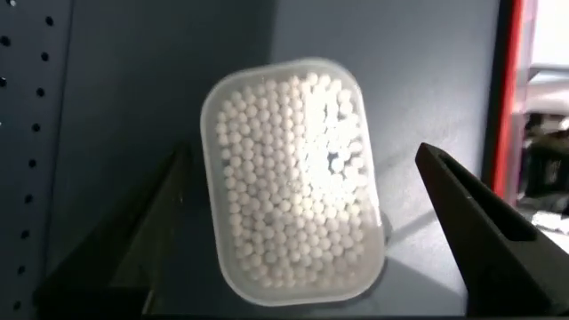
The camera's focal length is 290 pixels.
(1) How far is the spot at pixel (495, 20) from where the picture was taken? Measure in cm.
Solution: 18.5 centimeters
(2) what depth is the spot at pixel (63, 195) at
Measure in cm.
Solution: 20.8 centimeters
(3) distance camera the spot at pixel (100, 87)
Measure in cm.
Solution: 20.0 centimeters
(4) Give me the range from the camera to the spot at pixel (94, 162). Measure in cm.
Solution: 20.5 centimeters
(5) what is distance of the spot at pixel (110, 184) to the camera
Measure in cm.
Solution: 20.5 centimeters
(6) What's the camera's distance to the spot at pixel (82, 104)? Measure in cm.
Solution: 20.2 centimeters
(7) Find the depth of the spot at pixel (71, 58). Measure in cm.
Solution: 20.0 centimeters
